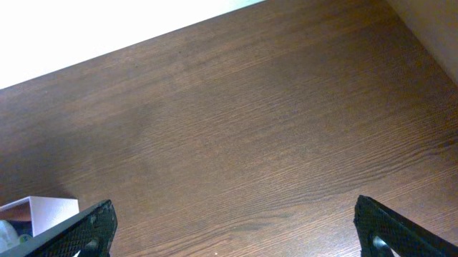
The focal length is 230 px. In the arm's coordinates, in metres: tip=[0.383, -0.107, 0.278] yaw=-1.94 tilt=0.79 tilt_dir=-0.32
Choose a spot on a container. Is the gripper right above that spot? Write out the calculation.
Container: at (43, 210)
Where the gripper would land: (236, 215)
Gap right in the image: about -0.258 m
Gap up in the image: about 0.003 m
Image right, in the arm's axes = (cos(yaw), sin(yaw)) = (cos(-1.94), sin(-1.94)) = (-0.361, -0.933)
Image up, in the arm's axes = (-sin(yaw), cos(yaw)) = (0.933, -0.361)
Move = gap right * image right + gap up * image up = -0.258 * (-0.361, -0.933) + 0.003 * (0.933, -0.361) = (0.096, 0.240) m
New position = tip + move = (0.383, -0.107) + (0.096, 0.240) = (0.479, 0.133) m
Distance to move = sqrt(0.096^2 + 0.240^2) = 0.258 m
Lined up (within 0.02 m)? 0.258 >= 0.02, so no
